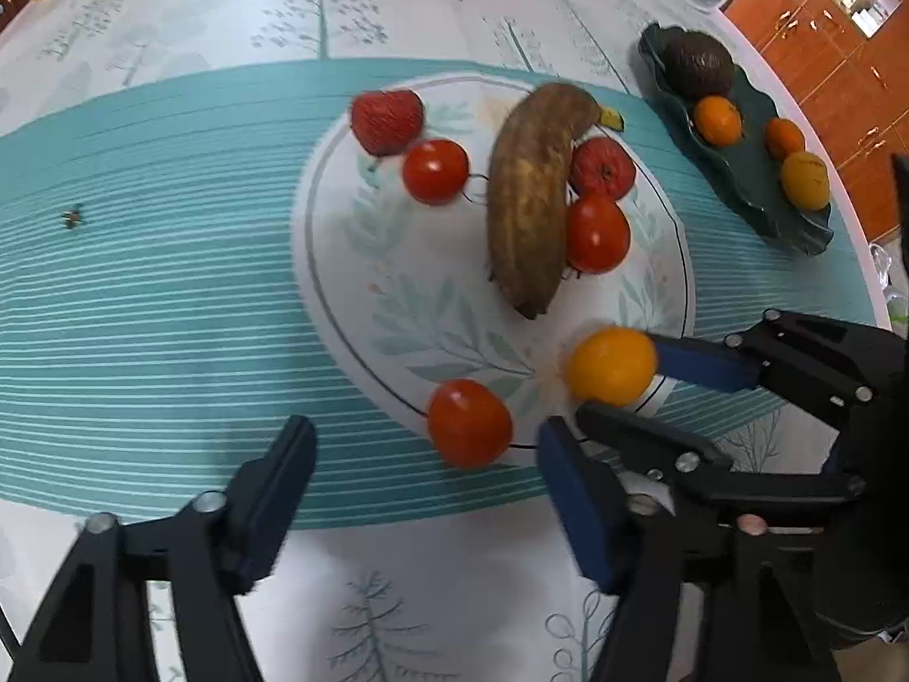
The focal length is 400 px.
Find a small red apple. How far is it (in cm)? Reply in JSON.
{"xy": [602, 167], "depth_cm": 16.4}
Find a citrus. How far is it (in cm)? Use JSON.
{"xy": [611, 365], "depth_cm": 13.2}
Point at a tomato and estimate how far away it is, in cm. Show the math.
Pixel: (469, 422)
Opposite edges: (461, 379), (478, 468)
Span in the image = √((478 - 461)² + (468 - 379)²) = 91 px
Physical span ≈ 2.9 cm
Depth = focal length × physical span / span in the image = 400 × 2.9 / 91 = 12.7 cm
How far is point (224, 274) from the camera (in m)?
0.144
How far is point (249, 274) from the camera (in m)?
0.146
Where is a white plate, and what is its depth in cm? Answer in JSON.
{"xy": [358, 242], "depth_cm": 15.7}
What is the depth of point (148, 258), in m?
0.140
